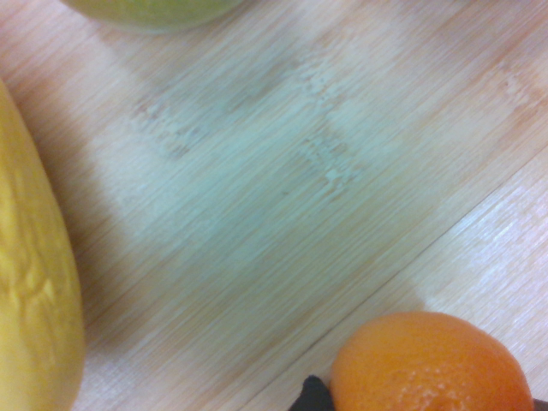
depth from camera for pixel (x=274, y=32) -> approximately 17.7 cm
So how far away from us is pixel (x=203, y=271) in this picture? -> approximately 18.0 cm
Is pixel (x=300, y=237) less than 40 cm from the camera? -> yes
